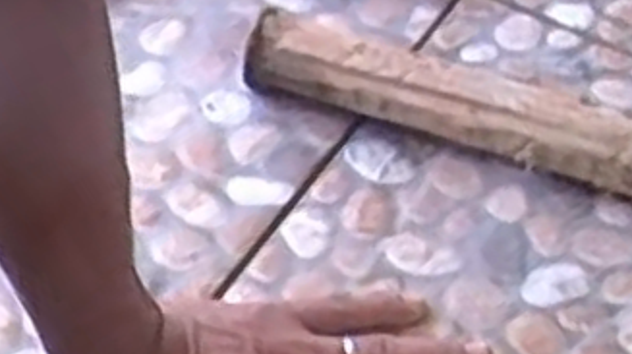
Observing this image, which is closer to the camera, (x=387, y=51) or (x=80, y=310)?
(x=80, y=310)

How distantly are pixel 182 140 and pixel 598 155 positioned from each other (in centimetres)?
19.4

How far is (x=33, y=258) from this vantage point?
0.435m

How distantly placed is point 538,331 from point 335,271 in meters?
0.092

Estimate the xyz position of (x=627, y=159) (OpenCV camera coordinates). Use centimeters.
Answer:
(14.2, -0.8, 57.3)

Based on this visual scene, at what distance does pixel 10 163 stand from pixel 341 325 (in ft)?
0.575

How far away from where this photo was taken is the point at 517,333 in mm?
539

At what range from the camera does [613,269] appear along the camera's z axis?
561 millimetres

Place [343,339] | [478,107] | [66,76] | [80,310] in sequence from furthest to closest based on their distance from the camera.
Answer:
1. [478,107]
2. [343,339]
3. [80,310]
4. [66,76]

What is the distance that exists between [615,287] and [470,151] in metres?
0.095

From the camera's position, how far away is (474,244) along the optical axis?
0.570 metres

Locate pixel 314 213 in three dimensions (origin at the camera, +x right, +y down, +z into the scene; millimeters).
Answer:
(-1, 17, 579)

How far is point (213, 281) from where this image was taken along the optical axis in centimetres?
56.2

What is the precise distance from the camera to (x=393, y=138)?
60.8cm

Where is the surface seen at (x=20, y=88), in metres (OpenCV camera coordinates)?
(-0.089, -0.027, 0.388)

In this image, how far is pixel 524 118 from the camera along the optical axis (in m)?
0.581

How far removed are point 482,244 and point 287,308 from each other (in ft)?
0.324

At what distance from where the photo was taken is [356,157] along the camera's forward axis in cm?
60.1

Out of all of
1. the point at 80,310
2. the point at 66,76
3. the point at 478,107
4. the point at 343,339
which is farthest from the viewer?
the point at 478,107

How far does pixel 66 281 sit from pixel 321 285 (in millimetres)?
142

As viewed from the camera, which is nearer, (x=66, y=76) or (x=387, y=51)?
(x=66, y=76)

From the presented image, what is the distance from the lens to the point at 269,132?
60.9 cm
